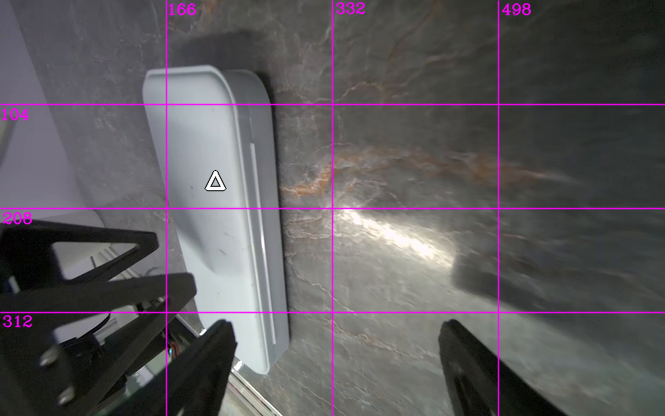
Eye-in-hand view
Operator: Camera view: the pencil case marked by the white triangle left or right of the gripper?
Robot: left
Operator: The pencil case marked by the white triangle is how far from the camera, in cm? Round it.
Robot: 13
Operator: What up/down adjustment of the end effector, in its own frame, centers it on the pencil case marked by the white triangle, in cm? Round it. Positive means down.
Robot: -4
